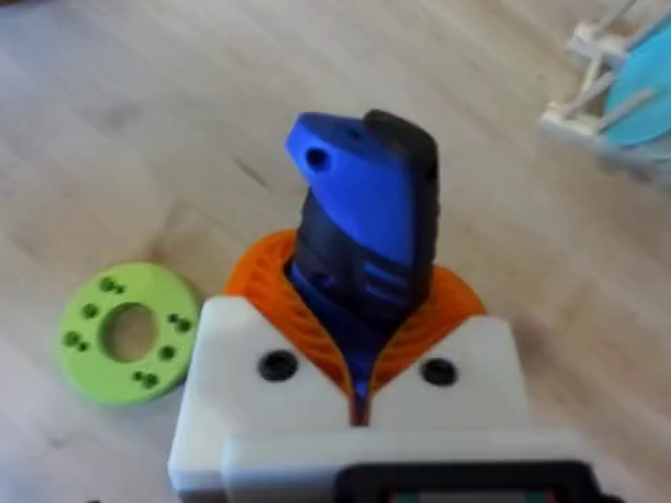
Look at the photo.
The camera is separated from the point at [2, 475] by 327 mm.
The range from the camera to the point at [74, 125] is 369 mm.
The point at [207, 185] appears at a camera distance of 366 mm.
